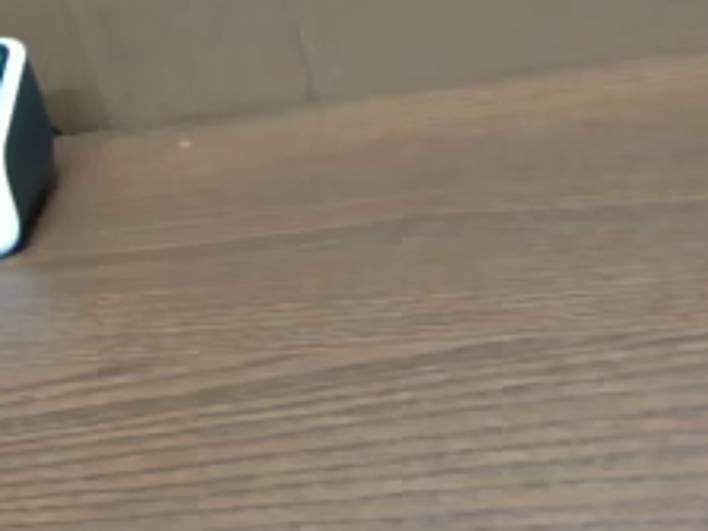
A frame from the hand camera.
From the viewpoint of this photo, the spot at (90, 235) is fifty-seven centimetres away.
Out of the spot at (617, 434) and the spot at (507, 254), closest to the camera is the spot at (617, 434).
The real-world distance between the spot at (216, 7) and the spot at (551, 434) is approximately thirty-eight centimetres.
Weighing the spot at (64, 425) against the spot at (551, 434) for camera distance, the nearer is the spot at (551, 434).
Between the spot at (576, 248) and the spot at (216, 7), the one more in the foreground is the spot at (576, 248).
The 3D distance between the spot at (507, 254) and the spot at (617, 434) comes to twelve centimetres.
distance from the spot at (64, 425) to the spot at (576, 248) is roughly twenty-three centimetres
